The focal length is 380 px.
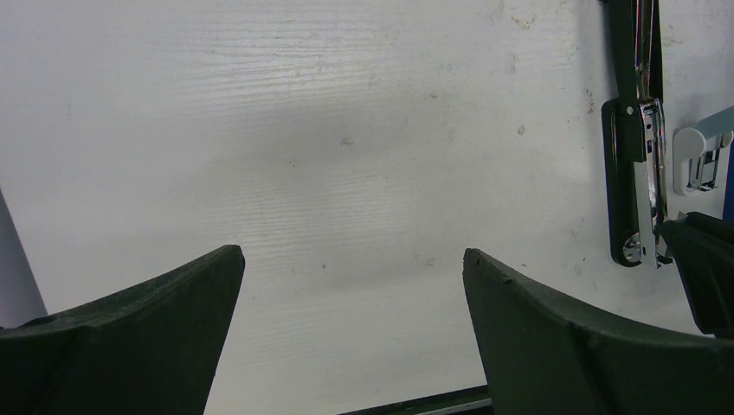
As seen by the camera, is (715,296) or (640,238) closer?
(715,296)

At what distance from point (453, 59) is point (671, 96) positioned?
19.3cm

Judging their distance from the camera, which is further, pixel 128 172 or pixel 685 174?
pixel 685 174

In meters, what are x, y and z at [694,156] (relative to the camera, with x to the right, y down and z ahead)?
(0.272, -0.046, 0.305)

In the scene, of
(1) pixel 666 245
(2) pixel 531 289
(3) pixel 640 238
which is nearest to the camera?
(2) pixel 531 289

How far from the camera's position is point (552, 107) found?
290 mm

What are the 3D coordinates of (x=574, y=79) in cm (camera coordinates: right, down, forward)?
(16.2, -10.3, 28.6)

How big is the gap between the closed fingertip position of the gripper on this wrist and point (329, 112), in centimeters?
14.4

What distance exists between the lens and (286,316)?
30.2 centimetres

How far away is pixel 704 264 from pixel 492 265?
0.241m

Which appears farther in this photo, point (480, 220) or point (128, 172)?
point (480, 220)

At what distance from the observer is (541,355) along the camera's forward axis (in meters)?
0.083

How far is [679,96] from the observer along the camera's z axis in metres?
0.306

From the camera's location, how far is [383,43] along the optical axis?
0.256 metres

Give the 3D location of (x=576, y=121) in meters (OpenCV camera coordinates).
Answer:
(0.170, -0.073, 0.297)

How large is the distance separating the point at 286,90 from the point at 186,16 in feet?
0.243

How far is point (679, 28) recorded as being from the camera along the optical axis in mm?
289

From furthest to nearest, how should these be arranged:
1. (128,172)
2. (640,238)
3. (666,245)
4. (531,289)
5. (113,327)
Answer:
(640,238), (666,245), (128,172), (531,289), (113,327)

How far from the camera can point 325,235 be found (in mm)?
288

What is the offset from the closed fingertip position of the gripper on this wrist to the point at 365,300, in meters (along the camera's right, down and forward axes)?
(0.006, 0.056, 0.161)

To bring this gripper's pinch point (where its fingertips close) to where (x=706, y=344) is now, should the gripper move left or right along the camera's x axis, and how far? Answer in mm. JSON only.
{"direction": "right", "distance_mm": 45}

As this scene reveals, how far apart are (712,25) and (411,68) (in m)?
0.248

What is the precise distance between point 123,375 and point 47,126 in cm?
23.8

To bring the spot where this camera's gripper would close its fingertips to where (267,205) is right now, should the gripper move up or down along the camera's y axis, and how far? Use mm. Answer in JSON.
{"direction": "up", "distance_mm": 22}

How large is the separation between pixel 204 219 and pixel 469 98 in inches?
8.39

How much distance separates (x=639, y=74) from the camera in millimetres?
268

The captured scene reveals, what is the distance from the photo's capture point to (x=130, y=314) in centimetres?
8.0
